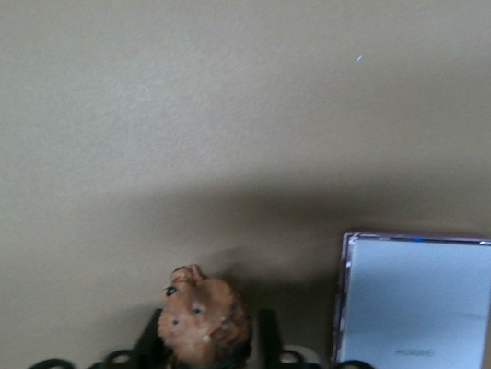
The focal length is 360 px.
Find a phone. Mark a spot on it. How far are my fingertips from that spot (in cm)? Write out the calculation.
Where the fingertips would meet: at (213, 330), depth ≈ 16.4 cm
Phone: at (414, 296), depth ≈ 17.4 cm
Ahead = object depth - fingertip depth = 17.4 - 16.4 = 1.0 cm
Right of the fingertips ≈ 9.8 cm
Down from the fingertips ≈ -1.2 cm
Total distance = √(ahead² + right² + down²) = √(1.0² + 9.8² + (-1.2)²) = 9.9 cm
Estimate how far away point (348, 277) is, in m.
0.175
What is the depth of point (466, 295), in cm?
17.4
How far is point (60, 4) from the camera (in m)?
0.167
